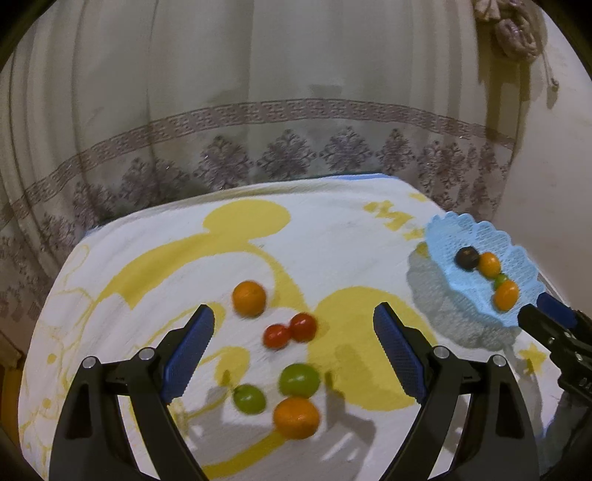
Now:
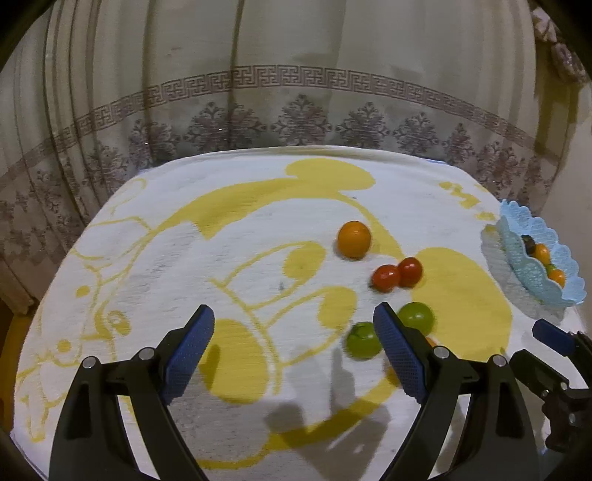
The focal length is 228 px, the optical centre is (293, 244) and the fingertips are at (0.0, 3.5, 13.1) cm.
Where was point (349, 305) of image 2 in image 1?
[242, 364]
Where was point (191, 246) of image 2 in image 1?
[119, 317]
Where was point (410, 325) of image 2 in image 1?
[288, 387]
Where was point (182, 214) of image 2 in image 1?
[115, 283]
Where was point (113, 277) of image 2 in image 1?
[70, 346]
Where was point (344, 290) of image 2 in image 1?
[239, 350]
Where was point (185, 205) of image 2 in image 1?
[118, 273]
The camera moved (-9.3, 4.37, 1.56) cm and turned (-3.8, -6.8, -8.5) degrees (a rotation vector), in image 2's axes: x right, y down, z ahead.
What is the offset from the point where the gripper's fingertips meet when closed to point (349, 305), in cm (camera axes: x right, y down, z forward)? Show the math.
In image 1: (242, 364)
Lens distortion: too large to triangulate
Depth by eye ≈ 19.9 cm
Right of the camera ≈ 5.1 cm
Down from the camera ≈ 5.6 cm
From the fingertips = (right, down, depth) - fingertips = (5.1, 5.6, 19.9) - (0.0, 3.5, 13.1) = (5.1, 2.1, 6.8) cm
Would closing now pinch that exact spot? no
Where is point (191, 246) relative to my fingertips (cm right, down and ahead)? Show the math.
In image 1: (119, 317)
Lens distortion: too large to triangulate
Depth by eye ≈ 23.7 cm
Right of the camera ≈ -11.4 cm
Down from the camera ≈ 0.3 cm
From the fingertips = (right, down, depth) - fingertips = (-11.4, 0.3, 23.7) - (0.0, 3.5, 13.1) = (-11.4, -3.2, 10.6) cm
Would closing now pinch that exact spot? no
